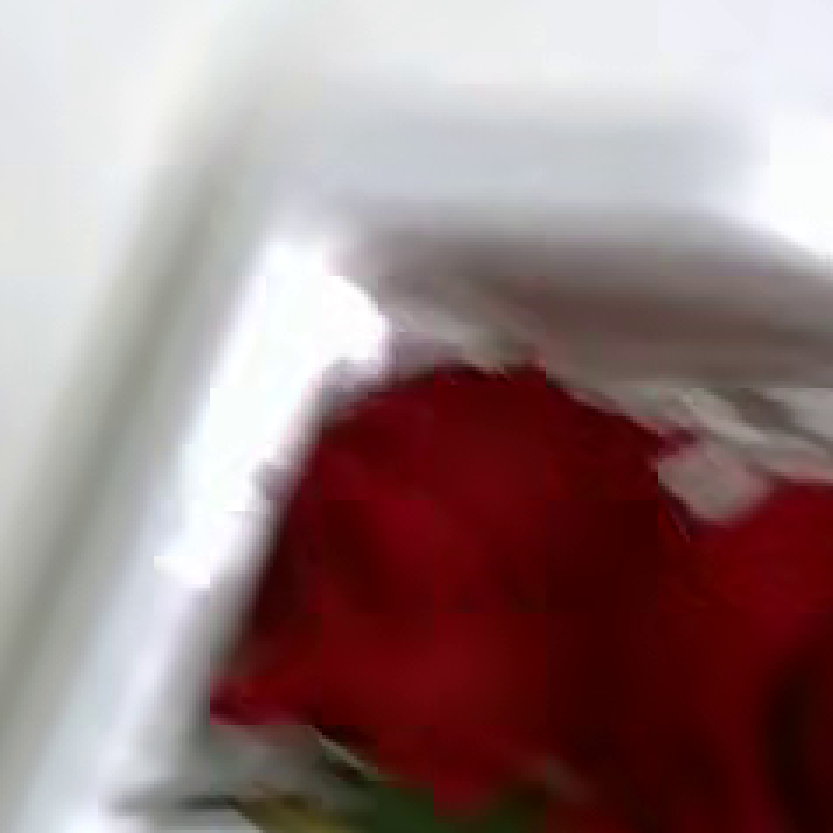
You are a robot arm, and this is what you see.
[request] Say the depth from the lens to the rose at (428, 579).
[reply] around 19.8 cm
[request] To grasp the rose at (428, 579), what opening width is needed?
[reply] around 5.2 cm
